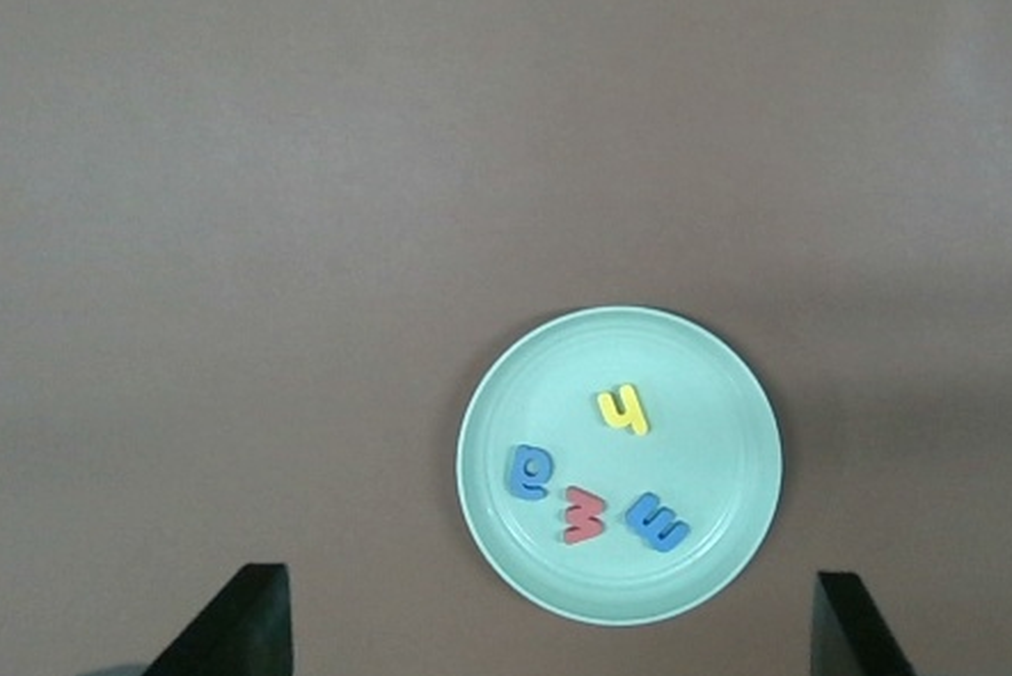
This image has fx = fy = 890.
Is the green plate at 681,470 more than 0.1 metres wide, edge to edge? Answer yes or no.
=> Yes
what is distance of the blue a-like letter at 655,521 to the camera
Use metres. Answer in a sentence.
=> The blue a-like letter at 655,521 sits 0.562 metres from the camera.
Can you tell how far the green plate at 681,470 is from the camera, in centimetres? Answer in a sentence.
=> The depth of the green plate at 681,470 is 56.8 centimetres.
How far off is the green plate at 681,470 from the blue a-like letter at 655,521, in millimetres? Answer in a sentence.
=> The direct distance between the blue a-like letter at 655,521 and the green plate at 681,470 works out to 35 millimetres.
